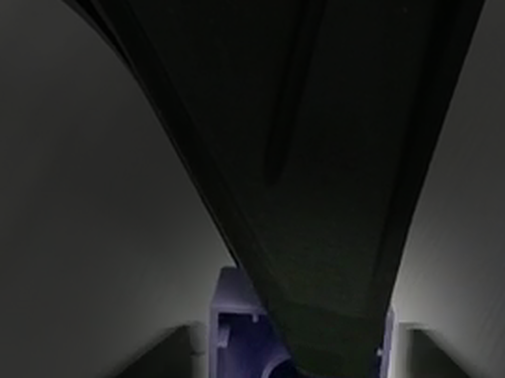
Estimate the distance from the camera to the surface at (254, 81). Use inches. 4.5 inches
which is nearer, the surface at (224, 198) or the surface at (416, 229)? the surface at (224, 198)
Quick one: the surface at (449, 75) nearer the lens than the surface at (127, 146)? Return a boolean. true
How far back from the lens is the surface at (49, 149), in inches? 13.5 inches
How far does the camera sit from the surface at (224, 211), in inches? 4.6 inches
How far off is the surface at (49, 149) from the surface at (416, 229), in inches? 6.9 inches
